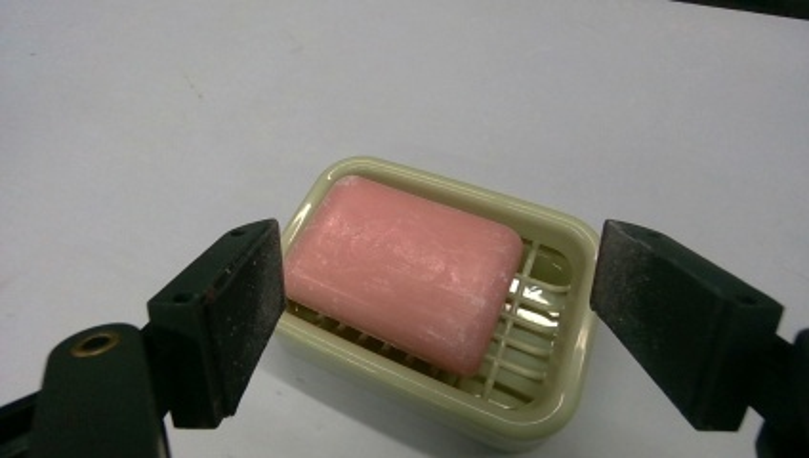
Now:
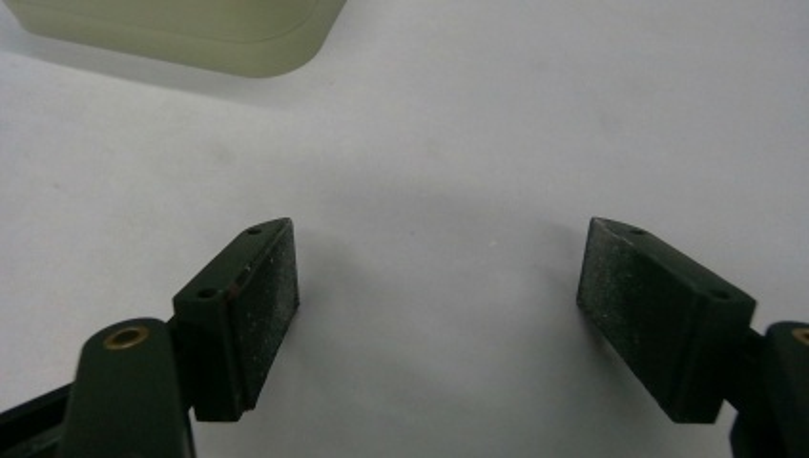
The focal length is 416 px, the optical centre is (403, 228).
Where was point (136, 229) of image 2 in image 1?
out of view
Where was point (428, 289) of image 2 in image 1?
out of view
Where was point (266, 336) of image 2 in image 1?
on the gripper
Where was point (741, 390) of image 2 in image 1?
on the gripper
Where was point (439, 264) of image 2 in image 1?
out of view
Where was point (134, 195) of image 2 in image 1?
out of view
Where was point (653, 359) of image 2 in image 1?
on the gripper
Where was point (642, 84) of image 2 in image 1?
out of view
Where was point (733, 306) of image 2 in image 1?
on the gripper
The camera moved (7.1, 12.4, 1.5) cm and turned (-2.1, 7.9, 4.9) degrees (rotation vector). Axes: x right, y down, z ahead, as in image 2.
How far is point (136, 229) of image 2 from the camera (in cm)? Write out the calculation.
In image 1: out of view, so can't triangulate
Estimated depth ≈ 11.6 cm
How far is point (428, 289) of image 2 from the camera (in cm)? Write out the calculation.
In image 1: out of view, so can't triangulate
Estimated depth ≈ 10.7 cm
